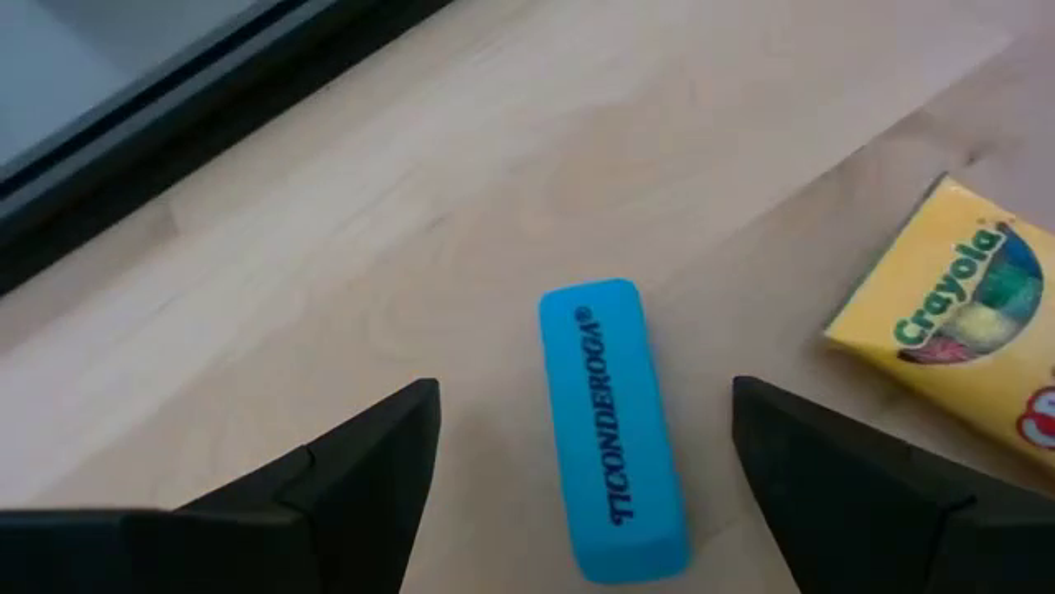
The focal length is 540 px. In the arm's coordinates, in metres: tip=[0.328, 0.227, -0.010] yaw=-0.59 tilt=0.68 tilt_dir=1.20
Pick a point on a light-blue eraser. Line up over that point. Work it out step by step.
Light-blue eraser: pixel (614, 431)
Where the gripper would land: (581, 395)
Gap right in the picture ~ 0.006 m
Gap up in the picture ~ -0.008 m
Picture right, in the arm's axes = (cos(yaw), sin(yaw)) = (cos(-0.59), sin(-0.59)) = (0.831, -0.556)
Picture up, in the arm's axes = (-sin(yaw), cos(yaw)) = (0.556, 0.831)
Move = gap right * picture right + gap up * picture up = 0.006 * (0.831, -0.556) + (-0.008) * (0.556, 0.831) = (0.001, -0.010) m
Target = tip + move = (0.328, 0.227) + (0.001, -0.010) = (0.329, 0.217) m
Distance to move = sqrt(0.001**2 + (-0.010)**2) = 0.010 m
Lined up already (within 0.02 m)? 0.010 < 0.02, so yes
